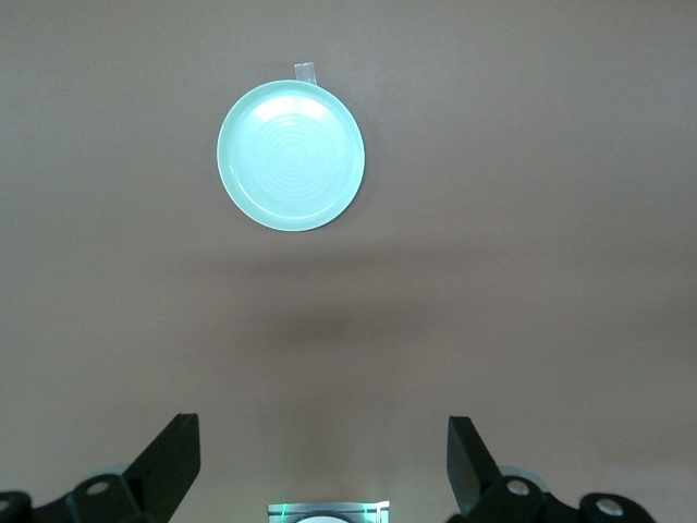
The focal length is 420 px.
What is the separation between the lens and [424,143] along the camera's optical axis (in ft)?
1.779

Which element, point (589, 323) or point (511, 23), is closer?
point (511, 23)

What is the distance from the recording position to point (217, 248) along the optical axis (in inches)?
22.61

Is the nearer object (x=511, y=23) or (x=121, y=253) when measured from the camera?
(x=511, y=23)

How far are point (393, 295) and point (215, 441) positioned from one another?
35.9cm

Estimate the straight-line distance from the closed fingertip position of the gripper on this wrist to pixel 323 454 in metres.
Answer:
0.546

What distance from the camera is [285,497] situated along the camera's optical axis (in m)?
0.677

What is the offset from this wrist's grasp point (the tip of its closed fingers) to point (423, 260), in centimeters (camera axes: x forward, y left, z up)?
(41.6, -10.8, 6.9)

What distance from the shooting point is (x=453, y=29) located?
1.671 feet

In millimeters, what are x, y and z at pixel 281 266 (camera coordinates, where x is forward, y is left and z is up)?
(581, 97, 0)

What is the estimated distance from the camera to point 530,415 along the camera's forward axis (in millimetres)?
643

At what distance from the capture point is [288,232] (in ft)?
1.871

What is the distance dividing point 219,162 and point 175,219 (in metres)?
0.100

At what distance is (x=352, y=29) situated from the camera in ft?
1.669

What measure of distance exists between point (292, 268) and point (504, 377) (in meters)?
0.352

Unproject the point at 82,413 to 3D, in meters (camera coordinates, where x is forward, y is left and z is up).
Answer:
(0.635, 0.409, -0.224)

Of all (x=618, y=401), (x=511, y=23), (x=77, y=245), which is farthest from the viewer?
(x=618, y=401)

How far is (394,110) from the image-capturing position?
532 mm

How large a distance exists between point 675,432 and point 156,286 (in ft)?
2.671

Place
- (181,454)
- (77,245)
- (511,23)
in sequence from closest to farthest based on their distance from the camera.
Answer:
(181,454)
(511,23)
(77,245)

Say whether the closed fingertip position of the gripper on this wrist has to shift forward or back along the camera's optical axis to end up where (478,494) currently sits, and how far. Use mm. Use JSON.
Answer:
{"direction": "back", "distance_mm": 51}

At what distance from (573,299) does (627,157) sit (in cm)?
20.1

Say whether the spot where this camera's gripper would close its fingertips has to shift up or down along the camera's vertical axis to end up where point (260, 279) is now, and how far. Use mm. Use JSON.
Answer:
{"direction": "up", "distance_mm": 44}

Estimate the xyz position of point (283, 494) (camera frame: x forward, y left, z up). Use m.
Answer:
(0.675, 0.110, -0.367)

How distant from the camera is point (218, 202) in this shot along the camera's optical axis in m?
0.559

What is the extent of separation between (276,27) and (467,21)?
0.232 meters
